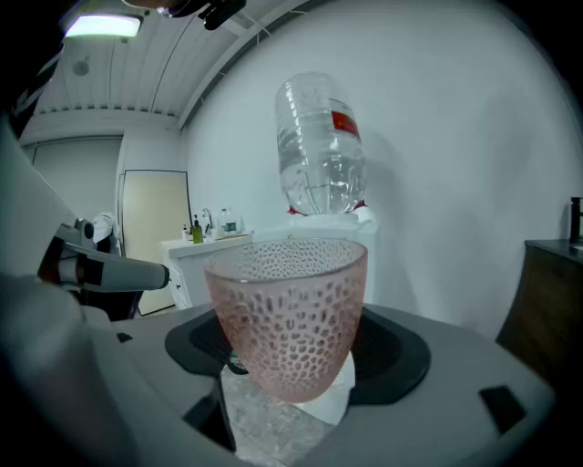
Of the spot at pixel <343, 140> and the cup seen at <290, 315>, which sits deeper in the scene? The spot at pixel <343, 140>
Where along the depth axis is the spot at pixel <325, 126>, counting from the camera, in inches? ~11 in
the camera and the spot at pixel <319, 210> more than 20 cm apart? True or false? True
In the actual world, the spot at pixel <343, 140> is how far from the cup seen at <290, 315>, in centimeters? ~36 cm
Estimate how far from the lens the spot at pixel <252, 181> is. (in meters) ~0.76 m
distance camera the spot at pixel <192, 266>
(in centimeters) ~58 cm
